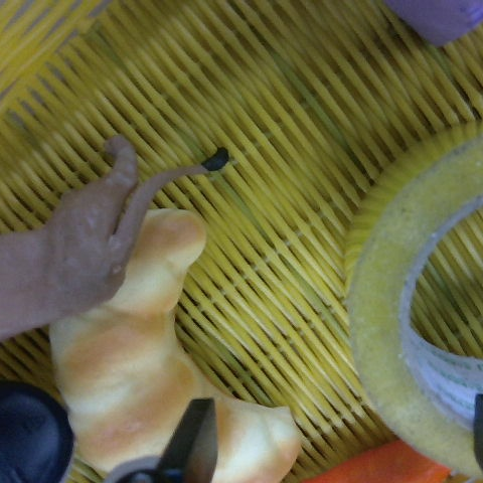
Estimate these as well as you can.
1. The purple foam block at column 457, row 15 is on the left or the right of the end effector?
The purple foam block at column 457, row 15? right.
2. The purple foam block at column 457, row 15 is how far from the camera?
The camera is 0.129 metres from the purple foam block at column 457, row 15.
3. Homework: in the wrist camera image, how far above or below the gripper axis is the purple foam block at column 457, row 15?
0.124 metres up relative to the gripper axis.
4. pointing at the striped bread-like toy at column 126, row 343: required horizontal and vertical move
The move is 0.073 metres to the left and 0.025 metres up.
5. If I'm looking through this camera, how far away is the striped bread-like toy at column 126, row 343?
Around 0.155 metres.
